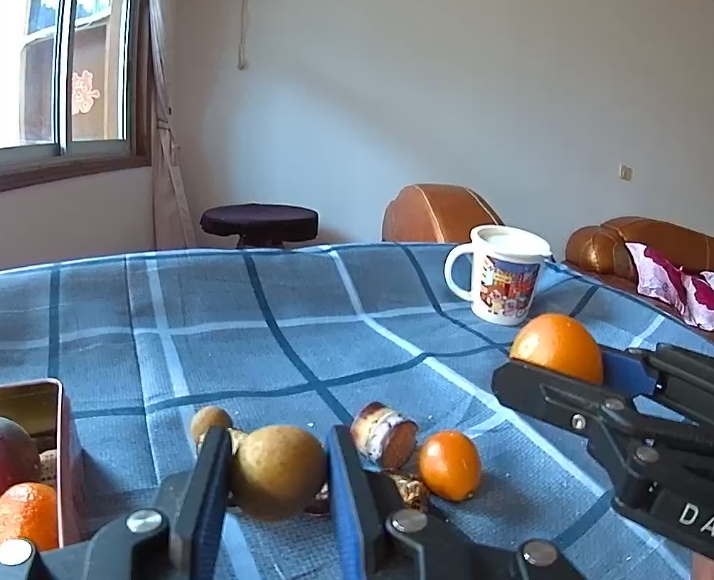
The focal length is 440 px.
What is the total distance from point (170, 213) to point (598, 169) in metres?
2.683

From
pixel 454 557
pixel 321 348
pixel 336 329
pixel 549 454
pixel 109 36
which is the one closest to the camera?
pixel 454 557

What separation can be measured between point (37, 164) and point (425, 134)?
2.019 metres

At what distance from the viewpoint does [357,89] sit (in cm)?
235.4

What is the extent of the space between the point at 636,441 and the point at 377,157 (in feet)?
8.248

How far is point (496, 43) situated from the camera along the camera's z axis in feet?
7.401

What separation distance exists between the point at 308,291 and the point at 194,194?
7.641ft

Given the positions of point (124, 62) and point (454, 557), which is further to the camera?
point (124, 62)

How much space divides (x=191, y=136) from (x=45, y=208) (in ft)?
4.155

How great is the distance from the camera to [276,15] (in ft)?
7.205

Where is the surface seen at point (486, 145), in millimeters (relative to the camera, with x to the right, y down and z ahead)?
(800, -868, 2455)

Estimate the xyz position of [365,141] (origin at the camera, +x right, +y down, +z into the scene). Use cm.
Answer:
(7.4, -86.3, 245.1)

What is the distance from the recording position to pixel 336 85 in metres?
2.345

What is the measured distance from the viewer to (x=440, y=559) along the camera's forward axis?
6.6 centimetres

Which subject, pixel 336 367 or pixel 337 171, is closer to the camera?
pixel 336 367

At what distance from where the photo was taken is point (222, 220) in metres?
2.021

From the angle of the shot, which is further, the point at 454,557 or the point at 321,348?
the point at 321,348

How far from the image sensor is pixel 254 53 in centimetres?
226.9

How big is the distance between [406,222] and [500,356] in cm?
138.5

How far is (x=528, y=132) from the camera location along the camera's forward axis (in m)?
2.425

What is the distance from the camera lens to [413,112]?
2.395 m

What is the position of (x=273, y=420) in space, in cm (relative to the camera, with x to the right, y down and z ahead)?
(-5.5, 8.7, 27.7)

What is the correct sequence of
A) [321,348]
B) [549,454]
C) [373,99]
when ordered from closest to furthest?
[549,454] < [321,348] < [373,99]
